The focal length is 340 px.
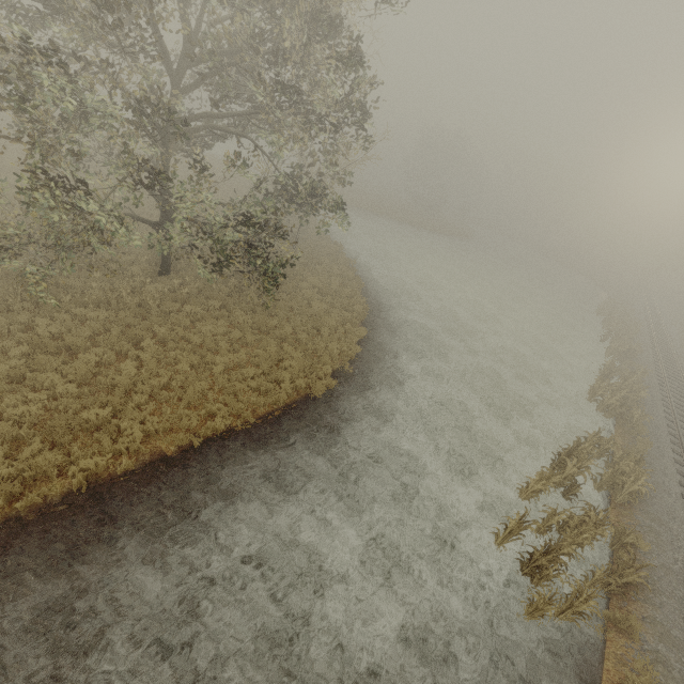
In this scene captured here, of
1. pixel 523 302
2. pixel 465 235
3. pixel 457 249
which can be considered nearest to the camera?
pixel 523 302

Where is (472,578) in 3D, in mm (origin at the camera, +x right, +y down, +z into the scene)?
(3601, 6511, 9406)

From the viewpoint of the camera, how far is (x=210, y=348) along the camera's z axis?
13.2 metres

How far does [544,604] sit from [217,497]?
28.3ft

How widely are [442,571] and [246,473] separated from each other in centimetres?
602

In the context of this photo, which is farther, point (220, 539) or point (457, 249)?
point (457, 249)

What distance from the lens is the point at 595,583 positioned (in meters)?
9.95

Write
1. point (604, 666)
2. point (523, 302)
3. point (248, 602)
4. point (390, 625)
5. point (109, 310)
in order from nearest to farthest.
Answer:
point (248, 602) → point (390, 625) → point (604, 666) → point (109, 310) → point (523, 302)

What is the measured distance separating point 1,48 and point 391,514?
1475 centimetres

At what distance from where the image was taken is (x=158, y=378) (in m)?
10.6

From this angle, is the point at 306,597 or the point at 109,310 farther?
the point at 109,310

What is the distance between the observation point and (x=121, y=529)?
7.64 metres

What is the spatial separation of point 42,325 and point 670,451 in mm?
27400

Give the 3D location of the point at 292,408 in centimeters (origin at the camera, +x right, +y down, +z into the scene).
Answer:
(-177, 238, 1220)

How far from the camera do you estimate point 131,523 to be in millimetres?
7805

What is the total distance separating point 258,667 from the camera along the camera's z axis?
6609mm

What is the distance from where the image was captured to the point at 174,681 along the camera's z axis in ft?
20.1

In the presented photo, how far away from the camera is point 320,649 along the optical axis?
281 inches

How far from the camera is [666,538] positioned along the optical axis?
12.1 metres

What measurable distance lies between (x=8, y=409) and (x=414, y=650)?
11350 mm

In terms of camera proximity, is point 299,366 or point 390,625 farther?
point 299,366
